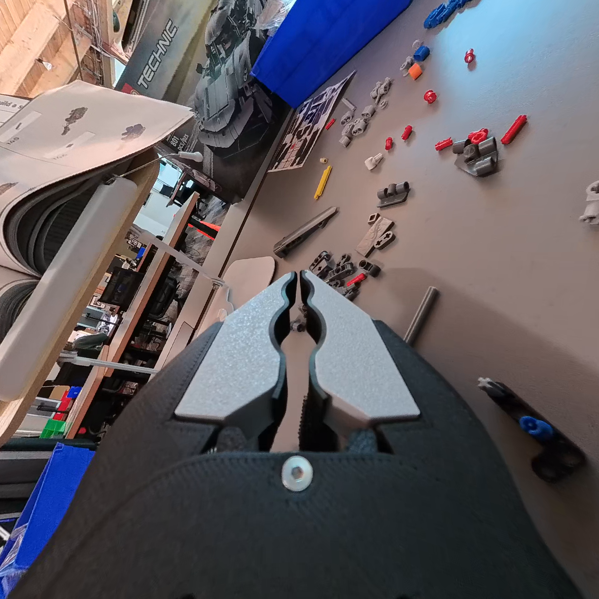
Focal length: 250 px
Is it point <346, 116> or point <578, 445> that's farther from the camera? Point <346, 116>, by depth.
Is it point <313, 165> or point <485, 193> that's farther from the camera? Point <313, 165>, by depth.
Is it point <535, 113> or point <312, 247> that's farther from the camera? Point <312, 247>, by depth.
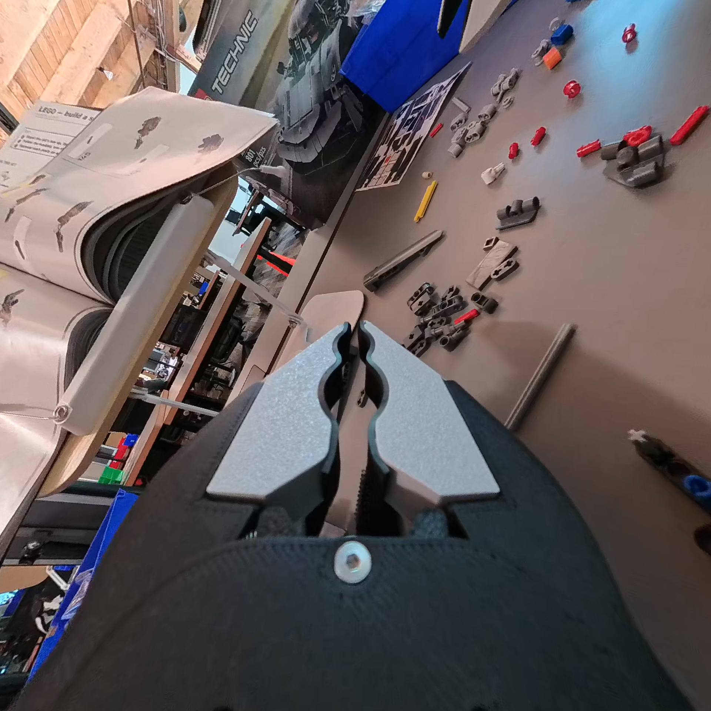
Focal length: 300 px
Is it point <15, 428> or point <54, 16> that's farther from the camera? Point <54, 16>, by depth.
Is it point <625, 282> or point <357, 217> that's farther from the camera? Point <357, 217>, by depth.
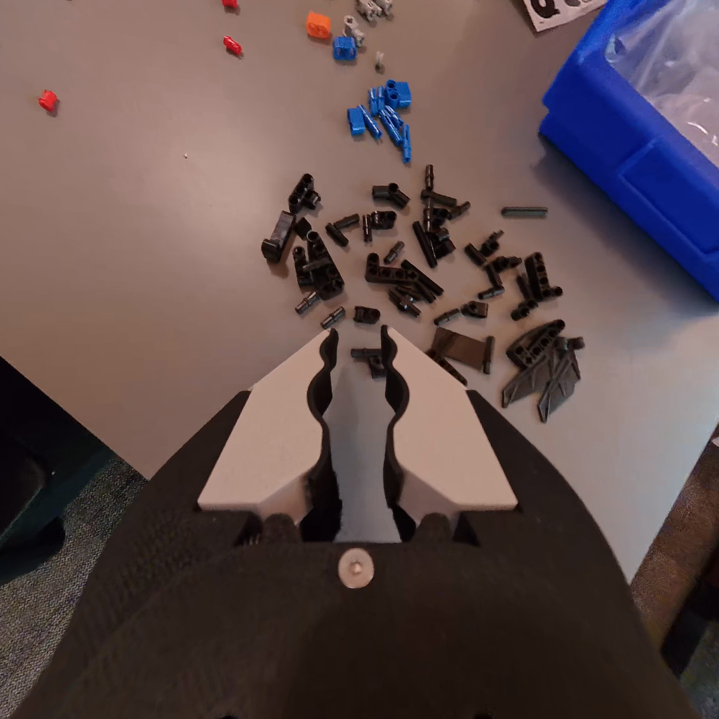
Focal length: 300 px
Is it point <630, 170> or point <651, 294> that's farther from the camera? Point <651, 294>, by depth.
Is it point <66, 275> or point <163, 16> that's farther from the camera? Point <163, 16>, by depth.
